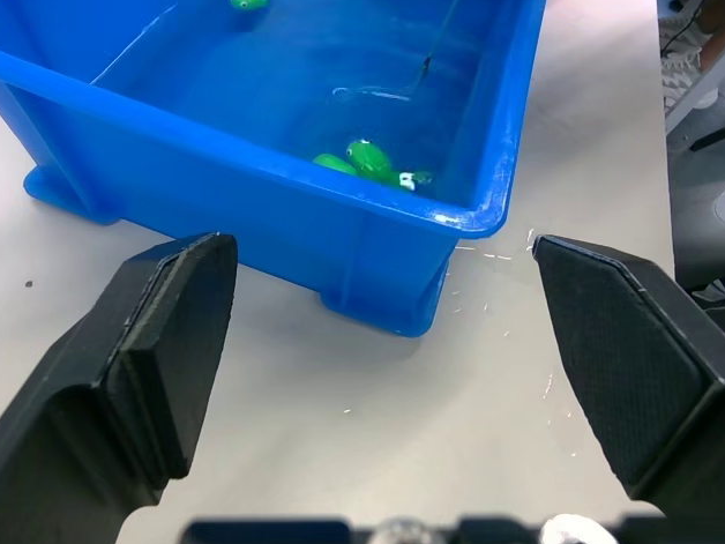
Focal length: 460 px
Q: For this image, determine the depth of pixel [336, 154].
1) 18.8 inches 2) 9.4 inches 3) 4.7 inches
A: 2
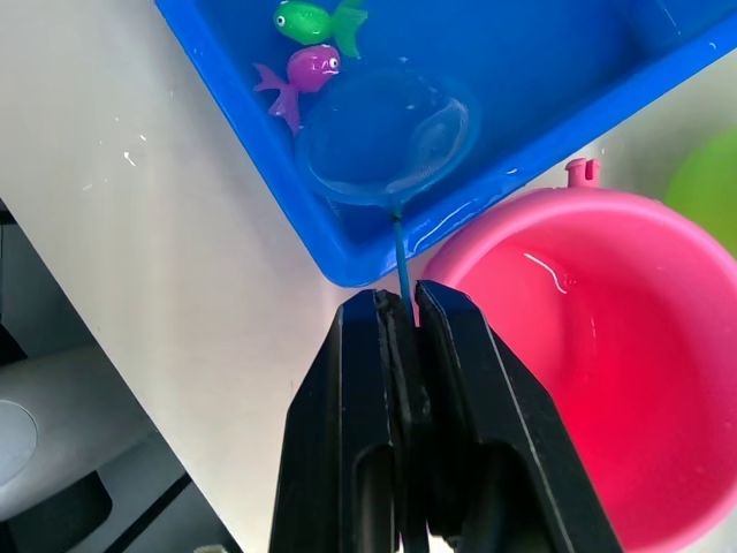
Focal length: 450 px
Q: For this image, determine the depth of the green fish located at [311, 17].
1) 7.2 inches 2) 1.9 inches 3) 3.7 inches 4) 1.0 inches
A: 1
